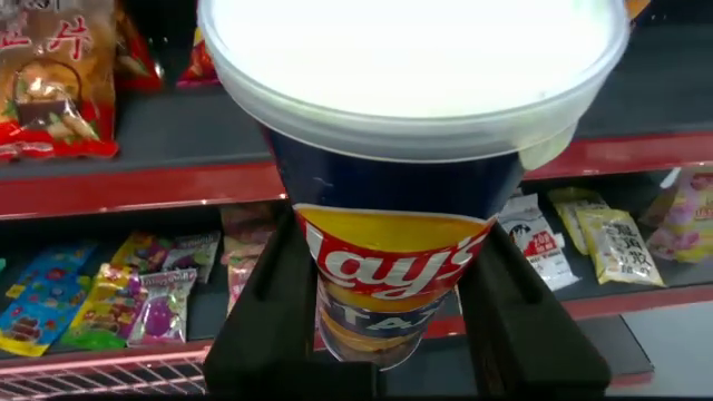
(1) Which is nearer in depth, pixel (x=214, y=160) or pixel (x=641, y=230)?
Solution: pixel (x=214, y=160)
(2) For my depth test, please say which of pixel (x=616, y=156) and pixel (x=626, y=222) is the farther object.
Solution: pixel (x=626, y=222)
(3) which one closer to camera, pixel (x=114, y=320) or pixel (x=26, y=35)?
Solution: pixel (x=26, y=35)
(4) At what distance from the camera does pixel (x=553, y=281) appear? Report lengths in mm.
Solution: 732
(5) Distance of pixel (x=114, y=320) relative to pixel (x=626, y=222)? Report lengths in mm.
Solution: 1121
